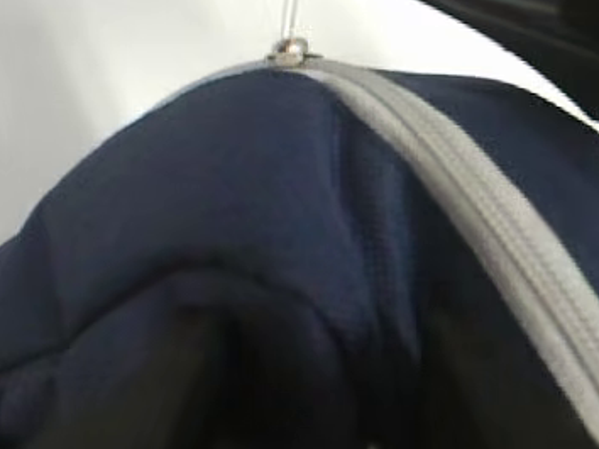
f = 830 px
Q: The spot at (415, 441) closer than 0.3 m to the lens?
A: Yes
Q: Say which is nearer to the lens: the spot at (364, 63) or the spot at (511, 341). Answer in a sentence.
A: Of the spot at (364, 63) and the spot at (511, 341), the camera is closer to the spot at (511, 341).
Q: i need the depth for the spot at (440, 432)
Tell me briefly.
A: The scene depth at the spot at (440, 432) is 0.105 m.
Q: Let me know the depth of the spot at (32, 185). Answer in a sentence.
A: By my estimate, the spot at (32, 185) is 0.326 m from the camera.
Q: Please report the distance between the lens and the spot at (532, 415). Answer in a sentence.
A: Seen from the camera, the spot at (532, 415) lies at a depth of 0.089 m.
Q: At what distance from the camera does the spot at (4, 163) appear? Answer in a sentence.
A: The range from the camera to the spot at (4, 163) is 0.322 m.
